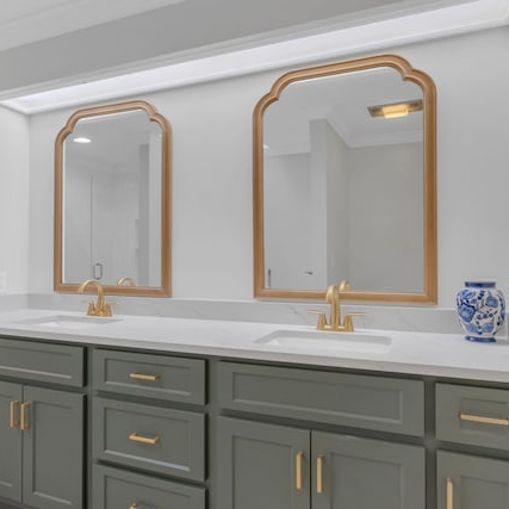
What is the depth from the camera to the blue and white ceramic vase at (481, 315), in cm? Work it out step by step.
Edge pixels: (481, 280), (481, 342)
True span across the view: about 23.3 cm
Span in pixels = 342 - 280 = 62 px
Focal length: about 430 px
Distance from the camera = focal length * true span / span in pixels = 430 * 23.3 / 62 = 161.6 cm
